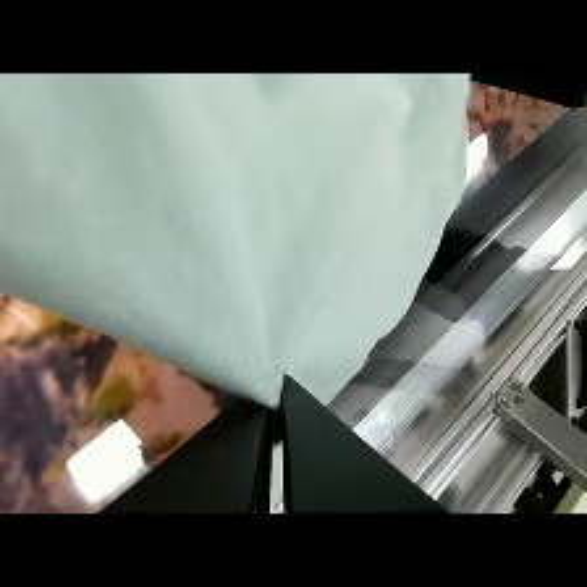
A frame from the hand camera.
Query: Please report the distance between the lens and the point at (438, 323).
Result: 45.7 cm
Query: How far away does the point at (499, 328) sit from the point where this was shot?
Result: 52.2 cm
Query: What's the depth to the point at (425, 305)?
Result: 44.8 cm
